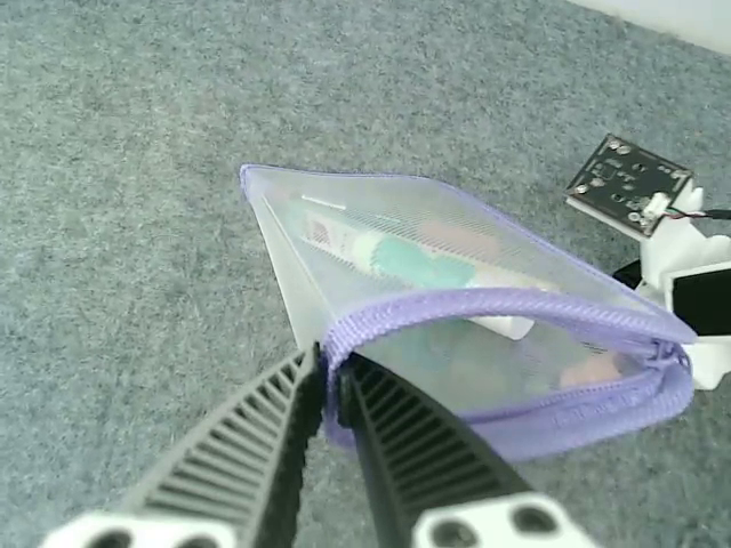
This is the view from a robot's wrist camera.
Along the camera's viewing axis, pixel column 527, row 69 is thirty-eight centimetres out.
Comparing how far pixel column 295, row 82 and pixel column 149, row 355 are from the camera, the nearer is pixel column 149, row 355.
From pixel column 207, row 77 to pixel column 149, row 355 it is seventeen centimetres.
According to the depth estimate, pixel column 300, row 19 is thirty-five centimetres from the camera.
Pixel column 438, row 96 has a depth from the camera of thirty-five centimetres.
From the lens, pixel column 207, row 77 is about thirty-two centimetres away.
